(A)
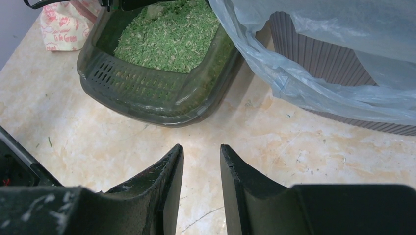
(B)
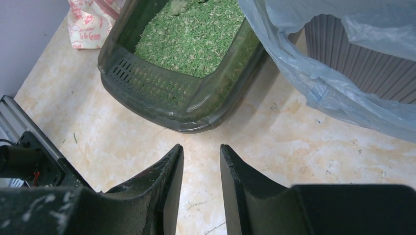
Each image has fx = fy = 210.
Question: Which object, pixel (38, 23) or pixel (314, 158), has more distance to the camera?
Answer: pixel (38, 23)

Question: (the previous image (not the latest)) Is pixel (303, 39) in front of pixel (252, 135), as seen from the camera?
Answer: yes

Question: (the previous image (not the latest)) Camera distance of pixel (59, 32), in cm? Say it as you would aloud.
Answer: forty-seven centimetres

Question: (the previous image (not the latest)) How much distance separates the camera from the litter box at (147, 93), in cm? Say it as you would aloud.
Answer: twenty-eight centimetres

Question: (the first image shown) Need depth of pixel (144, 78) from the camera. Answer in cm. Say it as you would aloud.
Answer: twenty-nine centimetres

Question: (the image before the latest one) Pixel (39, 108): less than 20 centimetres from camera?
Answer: no

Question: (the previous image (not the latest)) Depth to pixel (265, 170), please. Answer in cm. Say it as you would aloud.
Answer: twenty-seven centimetres

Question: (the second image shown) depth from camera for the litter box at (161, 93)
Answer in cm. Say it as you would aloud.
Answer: twenty-eight centimetres

